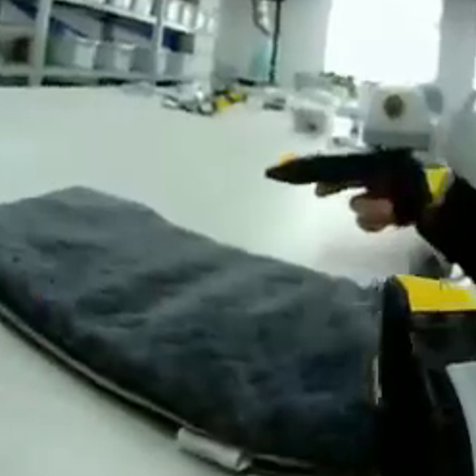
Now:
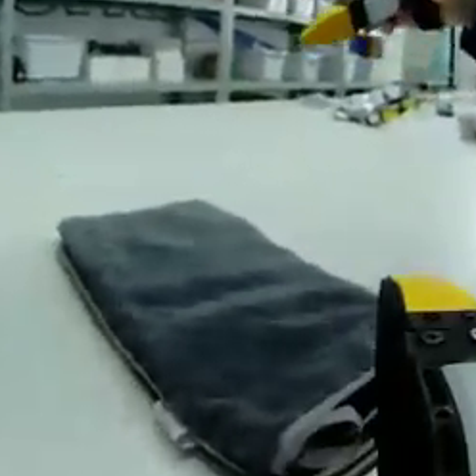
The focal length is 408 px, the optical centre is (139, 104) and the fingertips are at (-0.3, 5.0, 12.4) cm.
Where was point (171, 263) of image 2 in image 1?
[95, 260]
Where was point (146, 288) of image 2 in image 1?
[91, 291]
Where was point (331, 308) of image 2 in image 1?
[286, 290]
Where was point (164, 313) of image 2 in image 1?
[134, 318]
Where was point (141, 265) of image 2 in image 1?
[63, 264]
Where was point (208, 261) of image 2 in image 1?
[133, 254]
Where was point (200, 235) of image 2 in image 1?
[102, 225]
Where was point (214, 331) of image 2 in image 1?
[199, 331]
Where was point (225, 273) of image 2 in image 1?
[162, 265]
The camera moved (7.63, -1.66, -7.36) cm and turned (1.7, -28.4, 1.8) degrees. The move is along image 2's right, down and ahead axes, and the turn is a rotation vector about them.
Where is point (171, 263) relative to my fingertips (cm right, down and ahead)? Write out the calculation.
In image 1: (95, 260)
Lens distortion: small
Without the rotation = (95, 260) rotated by (-1.7, 28.4, -1.8) degrees = (313, 285)
Disparity in x = 313 - 171 = 142 px
Pixels from centre = 313 - 139 = 174 px
Depth = (focal length * move right - pixels from centre * move ahead) / disparity = (408 * 7.63 - 174 * (-7.36)) / 142 = (3113.04 - (-1280.64)) / 142 = 4393.68 / 142 = 30.9 cm
Right of the camera ≈ 2.6 cm
Down from the camera ≈ 12.8 cm
Offset = (right, down, depth) - fingertips = (2.6, 12.8, 30.9) - (-0.3, 5.0, 12.4) = (2.9, 7.8, 18.5) cm
Is that point where the fingertips would close? no
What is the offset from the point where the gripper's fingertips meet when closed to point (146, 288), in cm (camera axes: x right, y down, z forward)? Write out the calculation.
In image 1: (91, 291)
Lens distortion: noticeable, but triangulation still works here
Without the rotation = (91, 291) rotated by (-1.7, 28.4, -1.8) degrees = (309, 319)
Disparity in x = 309 - 146 = 163 px
Pixels from centre = 309 - 139 = 170 px
Depth = (focal length * move right - pixels from centre * move ahead) / disparity = (408 * 7.63 - 170 * (-7.36)) / 163 = (3113.04 - (-1251.2)) / 163 = 4364.24 / 163 = 26.8 cm
Right of the camera ≈ 0.5 cm
Down from the camera ≈ 13.0 cm
Offset = (right, down, depth) - fingertips = (0.5, 13.0, 26.8) - (-0.3, 5.0, 12.4) = (0.8, 8.0, 14.4) cm
Is that point where the fingertips would close? no
